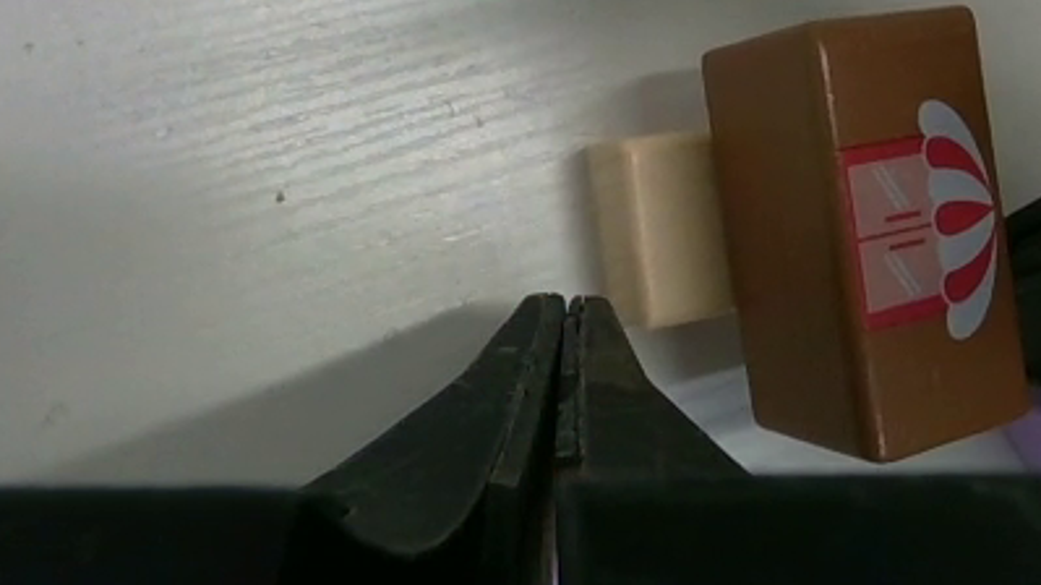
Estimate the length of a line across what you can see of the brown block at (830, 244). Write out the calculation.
Real size ≈ 3.8 cm
Edges: (728, 259), (999, 220)
Size in pixels = √((999 − 728)² + (259 − 220)²) = 274 px
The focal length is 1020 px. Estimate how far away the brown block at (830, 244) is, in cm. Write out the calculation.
Distance from the camera = focal length × real size / size in pixels = 1020 × 3.8 / 274 = 14.1 cm
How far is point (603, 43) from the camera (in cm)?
16.3
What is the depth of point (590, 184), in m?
0.16
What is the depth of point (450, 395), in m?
0.10
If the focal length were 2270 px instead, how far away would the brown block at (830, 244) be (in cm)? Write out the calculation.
Distance from the camera = focal length × real size / size in pixels = 2270 × 3.8 / 274 = 31.5 cm
